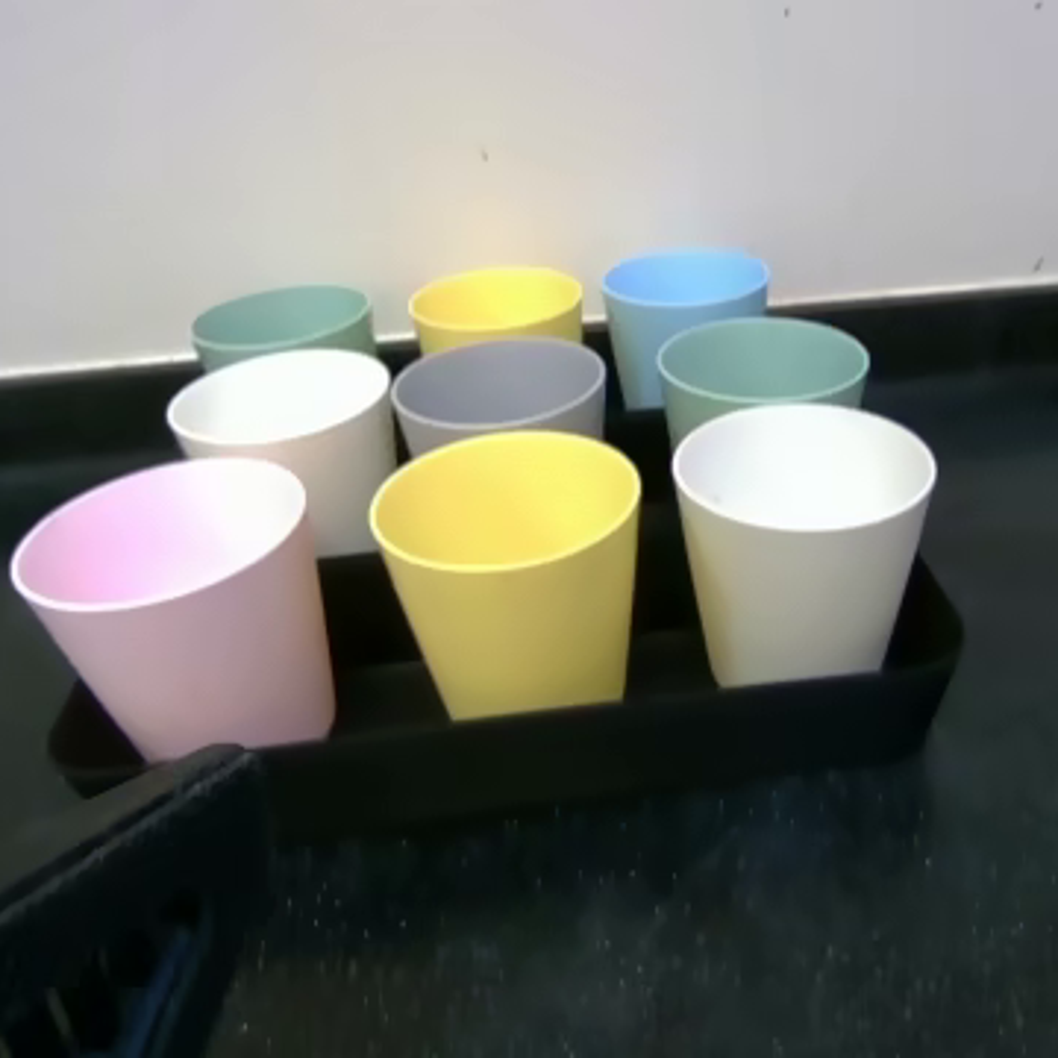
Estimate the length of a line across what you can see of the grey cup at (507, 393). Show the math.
Actual size ≈ 7.6 cm
Edges: (395, 404), (603, 384)
Size in the image = √((603 − 395)² + (404 − 384)²) = 209 px
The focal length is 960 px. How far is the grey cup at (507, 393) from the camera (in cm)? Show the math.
Distance = focal length × actual size ÷ size in the image = 960 × 7.6 ÷ 209 = 34.9 cm
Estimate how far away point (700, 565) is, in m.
0.27
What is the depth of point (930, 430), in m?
0.48
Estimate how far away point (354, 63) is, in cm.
41.4
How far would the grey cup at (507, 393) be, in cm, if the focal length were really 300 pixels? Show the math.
Distance = focal length × actual size ÷ size in the image = 300 × 7.6 ÷ 209 = 10.9 cm
